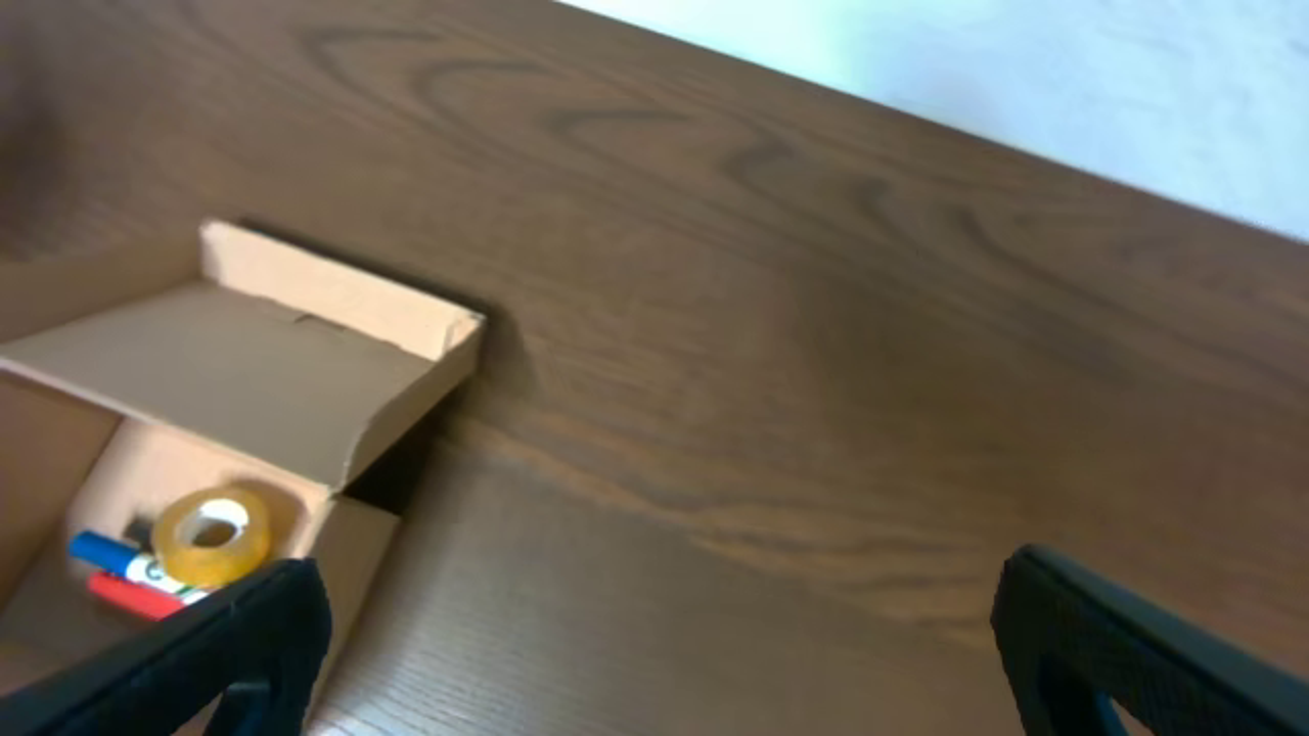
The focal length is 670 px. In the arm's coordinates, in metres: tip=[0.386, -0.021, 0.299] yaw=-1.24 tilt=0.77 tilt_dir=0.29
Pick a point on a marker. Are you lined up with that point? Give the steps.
Marker: at (93, 548)
Where the gripper would land if it went straight down: (628, 604)
Error right in the picture ≈ -0.296 m
Error up in the picture ≈ 0.024 m
Picture right, in the arm's axes = (cos(yaw), sin(yaw)) = (cos(-1.24), sin(-1.24)) = (0.325, -0.946)
Picture up, in the arm's axes = (-sin(yaw), cos(yaw)) = (0.946, 0.325)
Move = error right · picture right + error up · picture up = -0.296 · (0.325, -0.946) + 0.024 · (0.946, 0.325) = (-0.073, 0.288) m
New position = tip + move = (0.386, -0.021) + (-0.073, 0.288) = (0.313, 0.267) m
Distance to move = √((-0.073)² + 0.288²) = 0.297 m
Lined up (within 0.02 m)? 0.297 ≥ 0.02, so no
